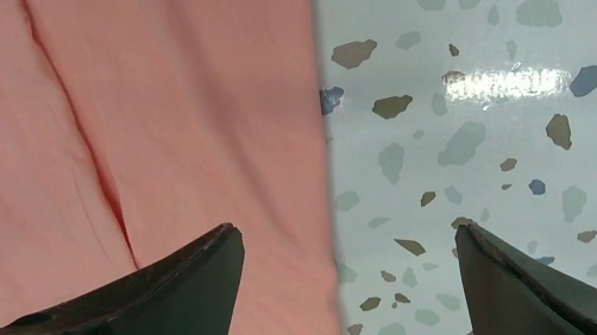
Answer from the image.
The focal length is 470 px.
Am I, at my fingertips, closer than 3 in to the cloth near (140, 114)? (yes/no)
no
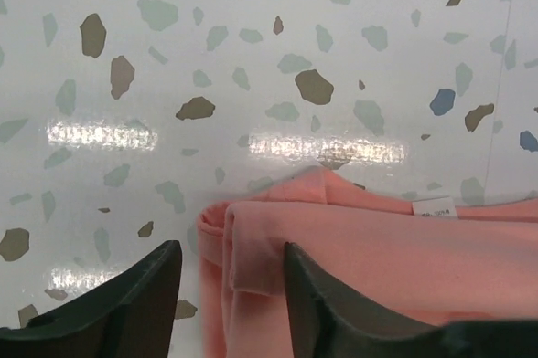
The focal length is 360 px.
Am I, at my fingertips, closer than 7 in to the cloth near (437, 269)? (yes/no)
yes
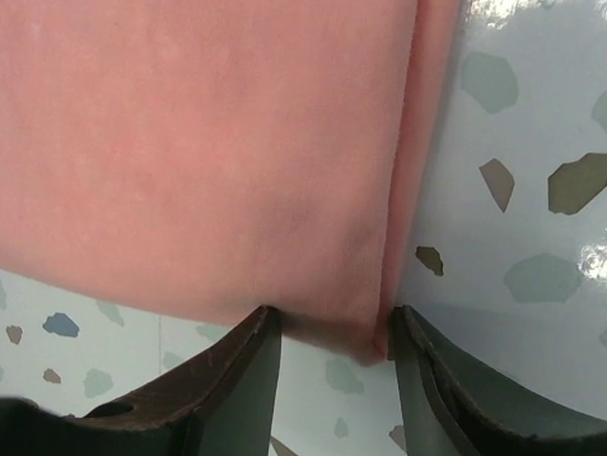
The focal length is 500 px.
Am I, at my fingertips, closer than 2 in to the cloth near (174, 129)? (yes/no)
no
